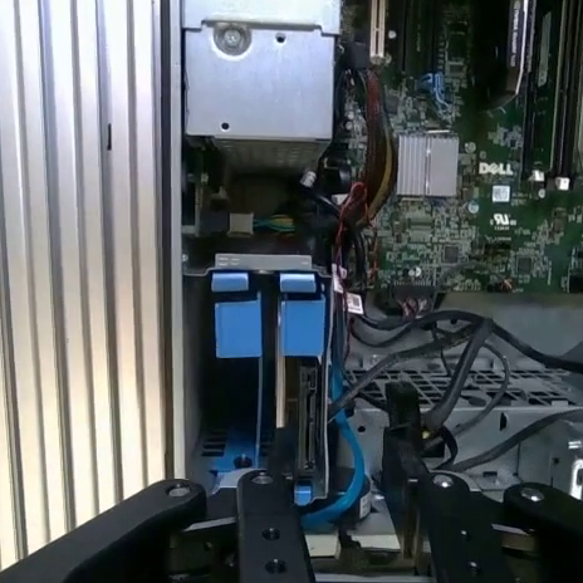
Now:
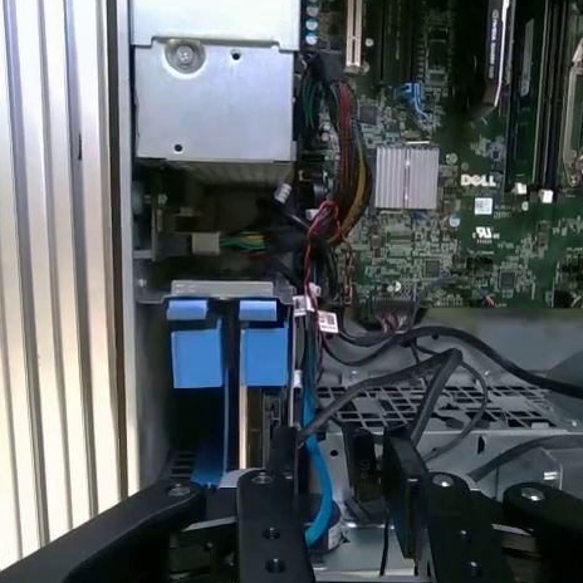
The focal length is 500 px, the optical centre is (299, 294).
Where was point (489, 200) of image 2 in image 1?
[506, 188]
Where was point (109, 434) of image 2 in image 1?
[136, 416]
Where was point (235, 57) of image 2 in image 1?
[280, 40]
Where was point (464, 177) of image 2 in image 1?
[482, 165]
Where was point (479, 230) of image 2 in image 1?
[496, 217]
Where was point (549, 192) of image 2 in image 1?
[566, 180]
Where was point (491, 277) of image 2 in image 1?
[509, 262]
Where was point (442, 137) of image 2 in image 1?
[461, 126]
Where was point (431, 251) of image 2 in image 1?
[450, 238]
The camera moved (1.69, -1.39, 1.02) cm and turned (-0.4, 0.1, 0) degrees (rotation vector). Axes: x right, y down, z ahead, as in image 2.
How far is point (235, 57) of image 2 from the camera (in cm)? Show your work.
In image 1: (280, 40)
Lens distortion: small
Without the rotation = (280, 40) rotated by (0.4, -0.1, 0) degrees = (279, 36)
Disparity in x = 279 − 235 = 44 px
Pixels from centre = 279 − 299 = -20 px
Depth = (focal length × move right − pixels from centre × move ahead) ÷ disparity = (500 × 1.69 − (-20) × 1.02) ÷ 44 = (845 − (-20.4)) ÷ 44 = 865.4 ÷ 44 = 19.7 cm
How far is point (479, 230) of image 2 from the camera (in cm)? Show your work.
In image 1: (496, 217)
Lens distortion: small
Without the rotation = (496, 217) rotated by (0.4, -0.1, 0) degrees = (495, 213)
Disparity in y = 213 − 230 = -17 px
Pixels from centre = 213 − 294 = -81 px
Depth = (focal length × move down − pixels from centre × move ahead) ÷ disparity = (500 × (-1.39) − (-81) × 1.02) ÷ (-17) = (-695 − (-82.62)) ÷ (-17) = -612.38 ÷ (-17) = 36.0 cm
